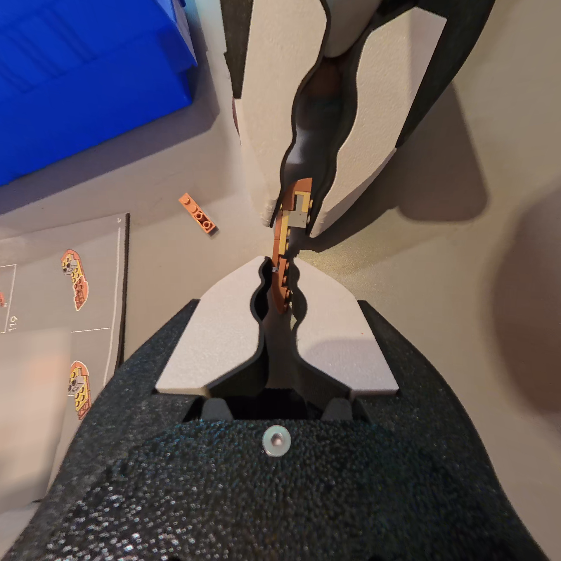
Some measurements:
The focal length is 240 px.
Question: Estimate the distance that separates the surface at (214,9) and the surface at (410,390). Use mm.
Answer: 317 mm

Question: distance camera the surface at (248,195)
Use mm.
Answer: 165 mm

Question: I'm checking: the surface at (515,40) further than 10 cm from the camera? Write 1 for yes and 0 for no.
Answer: 1

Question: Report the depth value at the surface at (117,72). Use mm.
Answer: 154 mm

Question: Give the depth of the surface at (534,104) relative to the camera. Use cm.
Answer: 13.9 cm

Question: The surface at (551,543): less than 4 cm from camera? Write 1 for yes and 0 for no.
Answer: 0

